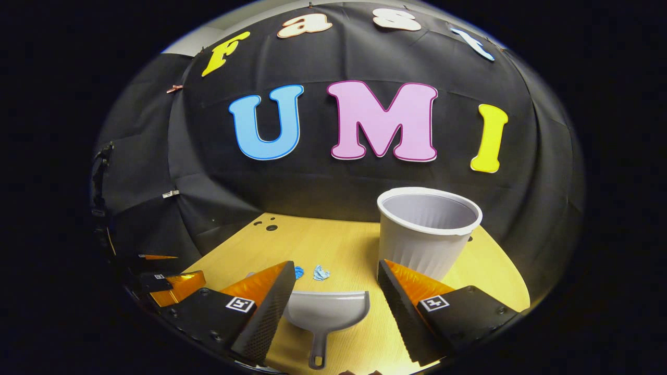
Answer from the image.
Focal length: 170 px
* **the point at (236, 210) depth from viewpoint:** 0.807 m
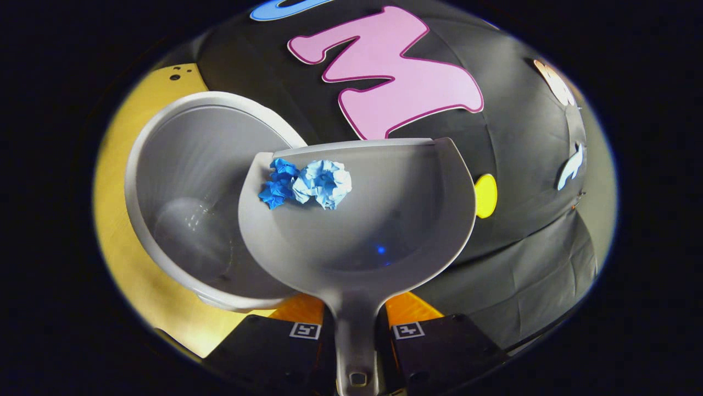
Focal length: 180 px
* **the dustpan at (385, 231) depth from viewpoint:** 0.147 m
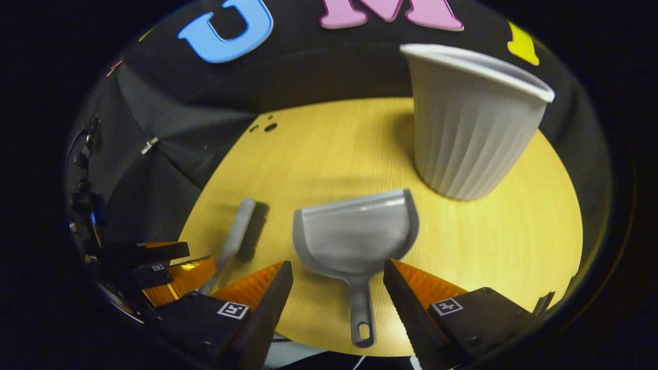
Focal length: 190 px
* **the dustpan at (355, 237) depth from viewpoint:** 0.275 m
